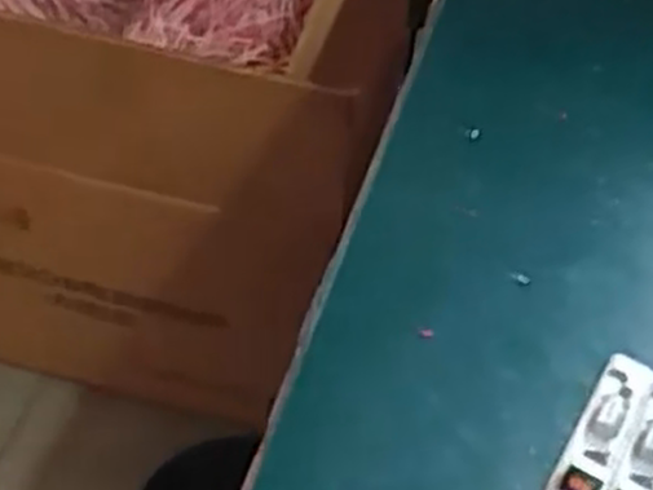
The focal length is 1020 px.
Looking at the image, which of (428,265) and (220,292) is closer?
(428,265)

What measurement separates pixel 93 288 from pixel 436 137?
0.647m

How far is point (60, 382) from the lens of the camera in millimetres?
1124

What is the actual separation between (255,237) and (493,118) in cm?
46.7

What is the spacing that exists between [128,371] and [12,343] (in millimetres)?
142

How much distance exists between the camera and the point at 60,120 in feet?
2.613

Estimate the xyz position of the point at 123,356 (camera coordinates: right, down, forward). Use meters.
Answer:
(-0.212, 0.116, 1.054)

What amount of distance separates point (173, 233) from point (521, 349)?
1.871 feet

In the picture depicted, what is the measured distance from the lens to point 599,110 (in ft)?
1.351

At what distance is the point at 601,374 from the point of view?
329mm

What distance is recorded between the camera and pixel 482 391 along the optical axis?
325 mm

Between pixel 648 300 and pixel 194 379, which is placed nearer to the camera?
pixel 648 300

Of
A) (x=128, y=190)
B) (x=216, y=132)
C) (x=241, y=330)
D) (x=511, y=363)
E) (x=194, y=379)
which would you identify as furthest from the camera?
(x=194, y=379)

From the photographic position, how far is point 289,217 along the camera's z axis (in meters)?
0.817

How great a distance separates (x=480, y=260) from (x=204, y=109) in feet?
1.364

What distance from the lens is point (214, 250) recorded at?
0.867 meters

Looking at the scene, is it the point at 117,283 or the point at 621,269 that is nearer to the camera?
the point at 621,269

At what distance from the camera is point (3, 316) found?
3.528 ft

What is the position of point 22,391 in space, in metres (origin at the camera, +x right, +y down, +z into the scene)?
(-0.344, 0.165, 1.139)

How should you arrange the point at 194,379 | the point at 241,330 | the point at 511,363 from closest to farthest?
the point at 511,363 < the point at 241,330 < the point at 194,379

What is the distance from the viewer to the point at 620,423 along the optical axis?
0.315 metres

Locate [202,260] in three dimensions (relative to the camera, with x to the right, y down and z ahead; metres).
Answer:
(-0.108, 0.014, 0.886)

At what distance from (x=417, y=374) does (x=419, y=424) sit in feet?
0.059
